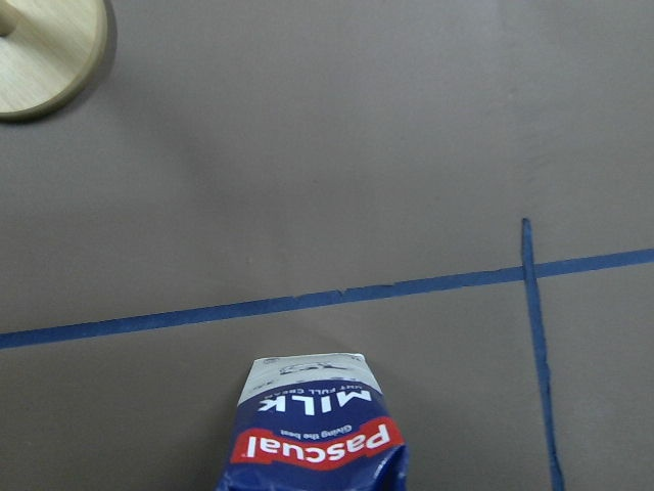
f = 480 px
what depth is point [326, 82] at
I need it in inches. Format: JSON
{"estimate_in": 13.0}
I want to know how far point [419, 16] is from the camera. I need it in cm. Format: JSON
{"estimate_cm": 33.5}
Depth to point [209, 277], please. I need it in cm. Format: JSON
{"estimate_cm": 32.3}
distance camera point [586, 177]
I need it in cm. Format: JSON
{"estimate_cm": 34.0}
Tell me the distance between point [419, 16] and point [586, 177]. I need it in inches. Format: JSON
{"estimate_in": 6.5}
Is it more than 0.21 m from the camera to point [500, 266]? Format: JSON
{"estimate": true}
